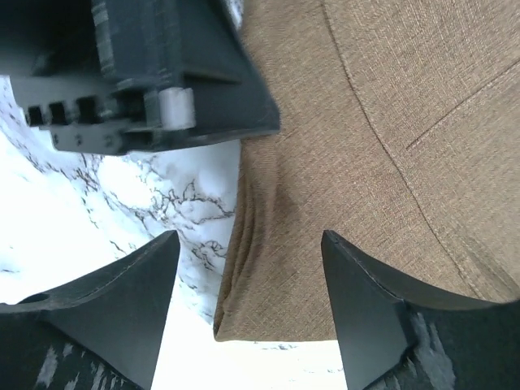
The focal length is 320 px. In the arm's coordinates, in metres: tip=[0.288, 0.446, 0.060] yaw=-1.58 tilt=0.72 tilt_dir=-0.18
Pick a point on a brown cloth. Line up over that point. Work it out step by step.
Brown cloth: at (394, 154)
Spot straight below the gripper: (241, 219)
Offset right in the picture ≈ 0.094 m
Offset up in the picture ≈ 0.037 m
Picture right, in the arm's axes = (cos(yaw), sin(yaw)) = (cos(-1.58), sin(-1.58)) = (-0.009, -1.000)
Picture up, in the arm's axes = (-sin(yaw), cos(yaw)) = (1.000, -0.009)
Move = offset right × picture right + offset up × picture up = 0.094 × (-0.009, -1.000) + 0.037 × (1.000, -0.009) = (0.036, -0.094) m
Target = tip + move = (0.288, 0.446) + (0.036, -0.094) = (0.324, 0.352) m
Length of the move = √(0.036² + (-0.094)²) = 0.101 m
Lined up to begin with (within 0.02 m)? 0.101 ≥ 0.02, so no
